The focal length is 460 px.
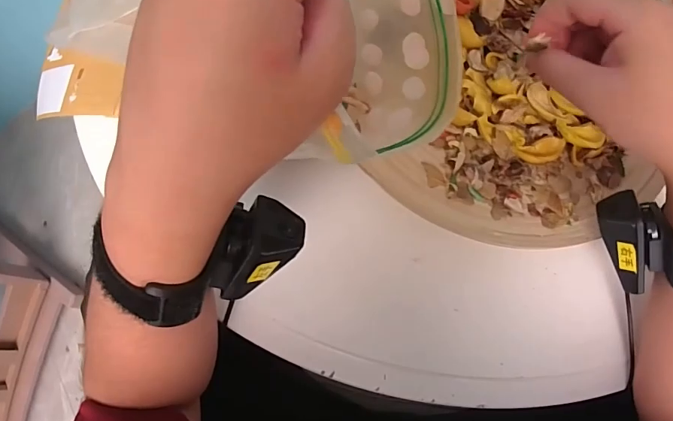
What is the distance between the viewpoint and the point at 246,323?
0.34 m

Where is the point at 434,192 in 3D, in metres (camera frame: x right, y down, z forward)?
(0.065, -0.013, 0.305)

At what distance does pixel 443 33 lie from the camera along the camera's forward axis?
0.24 meters

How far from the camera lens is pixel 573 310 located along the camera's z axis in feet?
1.03

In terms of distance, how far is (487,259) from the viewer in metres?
0.33

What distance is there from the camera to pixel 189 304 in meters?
0.21

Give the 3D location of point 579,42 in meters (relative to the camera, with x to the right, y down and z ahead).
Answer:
(0.143, -0.110, 0.244)

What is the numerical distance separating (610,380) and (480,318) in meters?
0.12

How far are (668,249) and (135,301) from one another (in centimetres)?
29.1

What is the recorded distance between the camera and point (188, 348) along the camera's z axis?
0.930ft

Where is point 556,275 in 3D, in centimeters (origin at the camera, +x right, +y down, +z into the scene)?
(16.7, 4.6, 32.0)

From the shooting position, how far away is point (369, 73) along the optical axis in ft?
0.92

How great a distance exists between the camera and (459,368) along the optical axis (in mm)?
315

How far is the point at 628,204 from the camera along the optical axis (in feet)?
0.78
